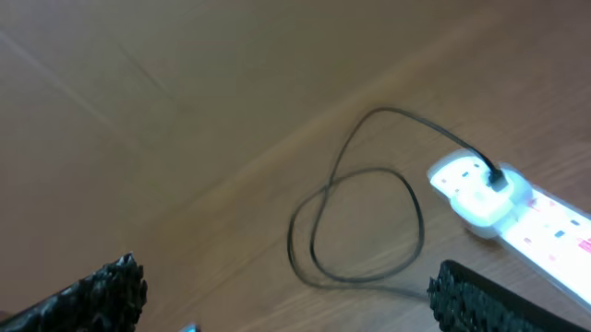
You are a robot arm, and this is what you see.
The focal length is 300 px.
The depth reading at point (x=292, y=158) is 62.6 centimeters.
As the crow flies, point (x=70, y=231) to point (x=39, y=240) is 8.0 centimeters.
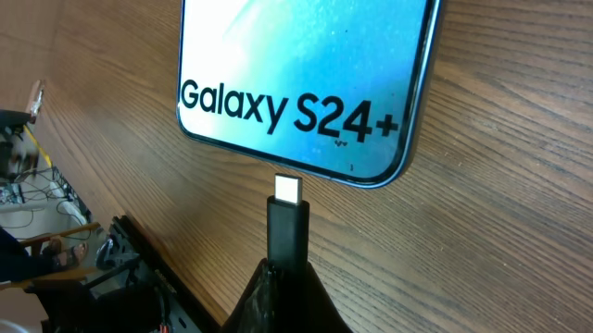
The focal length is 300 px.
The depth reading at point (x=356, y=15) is 6.2 centimeters.
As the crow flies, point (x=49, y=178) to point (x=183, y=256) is 262.3 centimeters.
